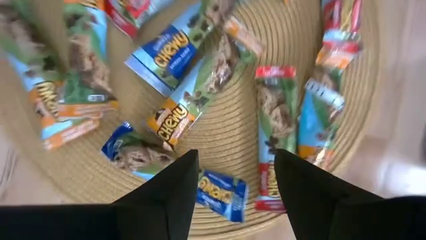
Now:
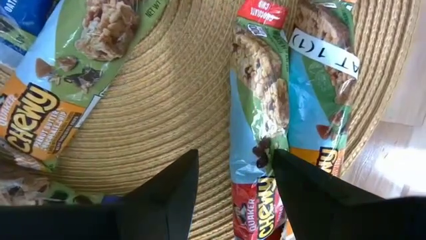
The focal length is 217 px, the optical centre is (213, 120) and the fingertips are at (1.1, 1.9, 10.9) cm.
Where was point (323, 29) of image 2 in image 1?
[325, 80]
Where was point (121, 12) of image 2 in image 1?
[225, 70]
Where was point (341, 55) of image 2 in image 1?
[335, 95]
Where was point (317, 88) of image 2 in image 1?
[318, 112]
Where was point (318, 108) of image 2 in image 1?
[317, 123]
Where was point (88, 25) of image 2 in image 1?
[211, 76]
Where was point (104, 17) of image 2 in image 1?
[218, 72]
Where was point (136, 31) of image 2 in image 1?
[229, 78]
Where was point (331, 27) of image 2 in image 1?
[329, 80]
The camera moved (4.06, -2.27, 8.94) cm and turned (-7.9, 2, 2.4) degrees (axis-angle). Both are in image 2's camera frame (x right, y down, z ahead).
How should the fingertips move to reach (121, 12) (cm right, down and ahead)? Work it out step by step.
In image 1: (225, 70)
Lens distortion: small
With the camera's turn undone = (225, 70) rotated by (7.9, -2, -2.4) degrees = (215, 37)
Parallax in x = 215 - 121 = 94 px
Pixels from centre = 215 - 213 = 2 px
Depth = (focal length * move right - pixels from centre * move ahead) / parallax = (217 * 4.06 - 2 * 8.94) / 94 = (881.02 - 17.88) / 94 = 863.14 / 94 = 9.2 cm
Right of the camera = (x - centre x) * depth / focal length = (121 - 213) * 9.2 / 217 = -3.9 cm
Down from the camera = (y - centre y) * depth / focal length = (12 - 120) * 9.2 / 217 = -4.6 cm
From the fingertips = (right, down, depth) - fingertips = (-3.9, -4.6, 9.2) - (1.1, 1.9, 10.9) = (-5.0, -6.5, -1.7) cm
Between the fingers? no
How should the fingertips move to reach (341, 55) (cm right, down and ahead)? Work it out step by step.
In image 1: (335, 95)
Lens distortion: small, but the point shifts too little to triangulate reliably
Depth ≈ 10.5 cm
Right of the camera = (x - centre x) * depth / focal length = (341 - 213) * 10.5 / 217 = 6.2 cm
Down from the camera = (y - centre y) * depth / focal length = (55 - 120) * 10.5 / 217 = -3.1 cm
From the fingertips = (right, down, depth) - fingertips = (6.2, -3.1, 10.5) - (1.1, 1.9, 10.9) = (5.1, -5.0, -0.4) cm
Between the fingers? no
